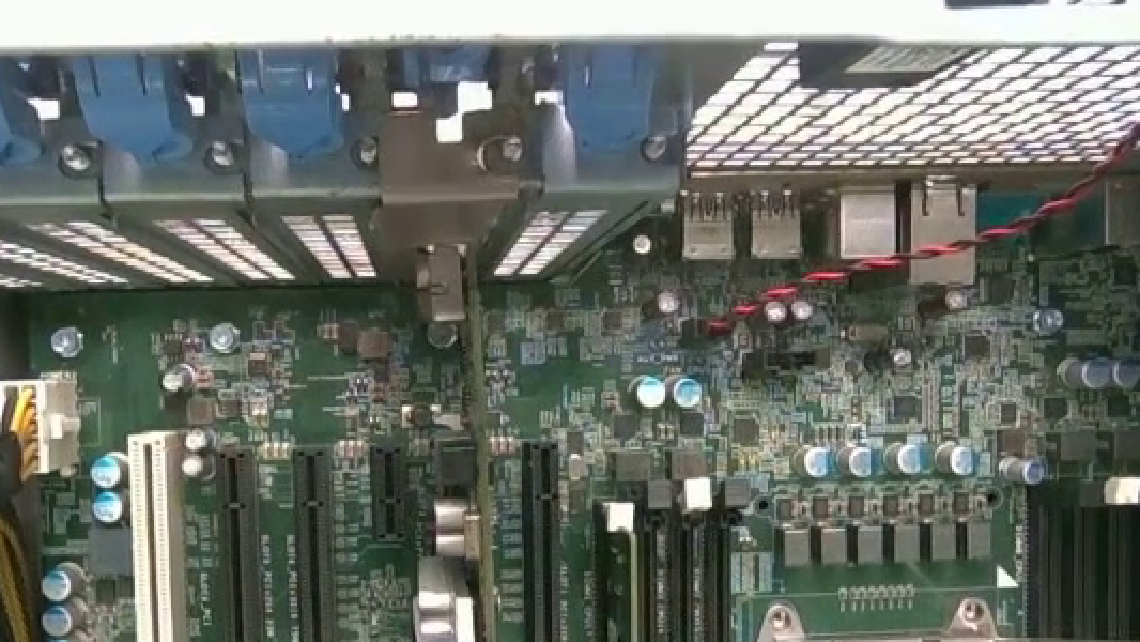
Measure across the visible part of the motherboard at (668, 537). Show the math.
True span: about 27.5 cm
Opposite edges: (40, 547), (1028, 532)
Apparent span = sqrt((1028 - 40)^2 + (547 - 532)^2) = 988 px
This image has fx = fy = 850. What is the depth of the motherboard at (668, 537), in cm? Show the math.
Distance = focal length * true span / apparent span = 850 * 27.5 / 988 = 23.7 cm
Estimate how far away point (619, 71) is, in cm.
10.5
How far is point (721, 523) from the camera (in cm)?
22.4
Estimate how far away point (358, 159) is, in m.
0.119
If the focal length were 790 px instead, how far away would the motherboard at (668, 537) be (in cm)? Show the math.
Distance = focal length * true span / apparent span = 790 * 27.5 / 988 = 22.0 cm
